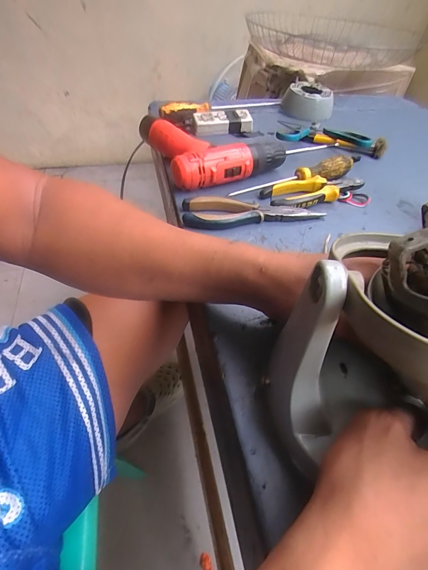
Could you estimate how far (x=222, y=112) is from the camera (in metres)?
0.641

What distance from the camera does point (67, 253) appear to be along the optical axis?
0.990ft

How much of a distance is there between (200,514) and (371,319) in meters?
0.796

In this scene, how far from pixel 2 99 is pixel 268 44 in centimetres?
139.0

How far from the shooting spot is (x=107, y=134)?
179.9cm

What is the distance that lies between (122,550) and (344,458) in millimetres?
775

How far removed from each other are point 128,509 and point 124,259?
74.8cm

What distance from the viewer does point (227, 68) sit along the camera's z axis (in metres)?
1.552

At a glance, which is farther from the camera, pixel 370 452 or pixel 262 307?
pixel 262 307

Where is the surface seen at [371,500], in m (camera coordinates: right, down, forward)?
(0.075, 0.102, 0.155)

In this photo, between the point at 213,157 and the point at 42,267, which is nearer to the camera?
the point at 42,267

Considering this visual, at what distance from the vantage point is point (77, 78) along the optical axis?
5.327 ft

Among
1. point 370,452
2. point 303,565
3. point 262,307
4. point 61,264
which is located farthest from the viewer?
point 61,264

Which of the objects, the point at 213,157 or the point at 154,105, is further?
the point at 154,105

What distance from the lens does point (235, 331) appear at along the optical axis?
321mm

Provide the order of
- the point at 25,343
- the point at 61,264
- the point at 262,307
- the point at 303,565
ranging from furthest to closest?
the point at 25,343 > the point at 61,264 > the point at 262,307 > the point at 303,565

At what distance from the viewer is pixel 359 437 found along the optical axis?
0.180 meters

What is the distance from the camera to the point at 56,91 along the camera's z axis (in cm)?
164.5

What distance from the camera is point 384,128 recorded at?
763mm

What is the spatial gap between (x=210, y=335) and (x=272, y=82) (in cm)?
90.4

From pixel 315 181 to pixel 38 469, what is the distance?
49.1 cm

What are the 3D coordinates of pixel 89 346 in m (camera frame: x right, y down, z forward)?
(-0.153, 0.076, 0.402)

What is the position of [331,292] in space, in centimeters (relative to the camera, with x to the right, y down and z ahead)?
(5.9, 0.4, 16.3)
